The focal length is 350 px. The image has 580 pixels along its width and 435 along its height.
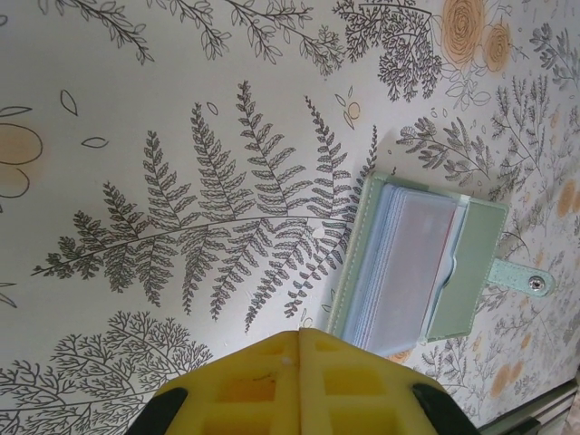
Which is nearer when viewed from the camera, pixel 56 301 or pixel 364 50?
pixel 56 301

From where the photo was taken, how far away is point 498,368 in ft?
1.19

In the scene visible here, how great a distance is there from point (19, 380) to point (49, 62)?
0.312 feet

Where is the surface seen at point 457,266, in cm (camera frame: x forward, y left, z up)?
(23.8, -11.1, -3.3)

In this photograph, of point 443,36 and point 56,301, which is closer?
point 56,301

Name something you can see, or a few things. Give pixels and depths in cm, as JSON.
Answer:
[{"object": "floral table", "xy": [182, 109], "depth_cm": 11.7}, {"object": "card holder", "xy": [471, 273], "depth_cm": 25.3}, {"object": "reddish card", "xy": [421, 236], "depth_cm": 19.3}]

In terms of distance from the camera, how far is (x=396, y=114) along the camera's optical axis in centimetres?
17.7

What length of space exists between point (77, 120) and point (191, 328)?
0.276ft

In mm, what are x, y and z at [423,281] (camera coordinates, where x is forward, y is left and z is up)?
(205, -76, -37)

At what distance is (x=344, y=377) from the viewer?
72 mm

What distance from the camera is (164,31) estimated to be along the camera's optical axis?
0.11m

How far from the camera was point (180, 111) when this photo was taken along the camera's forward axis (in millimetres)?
116

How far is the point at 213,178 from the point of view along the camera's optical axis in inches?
5.07

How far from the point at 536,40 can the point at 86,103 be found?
283 millimetres

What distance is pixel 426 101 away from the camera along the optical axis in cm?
18.8

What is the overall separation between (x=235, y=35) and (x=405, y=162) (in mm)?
112

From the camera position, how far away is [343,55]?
149mm

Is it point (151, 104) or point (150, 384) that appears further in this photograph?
point (150, 384)
